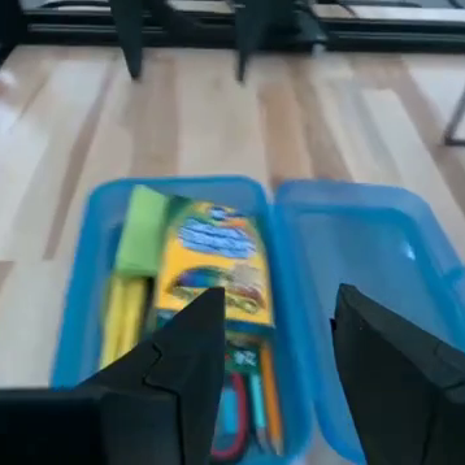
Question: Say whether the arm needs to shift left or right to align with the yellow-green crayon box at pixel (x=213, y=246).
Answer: Confirmed: left.

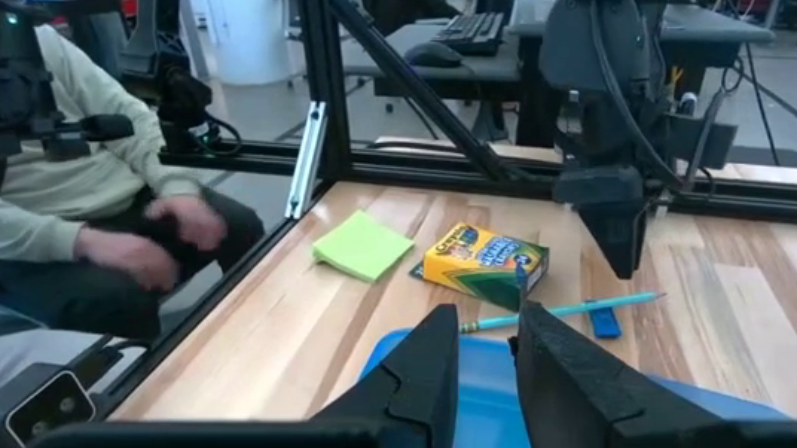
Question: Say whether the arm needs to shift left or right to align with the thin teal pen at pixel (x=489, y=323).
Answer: Confirmed: right.

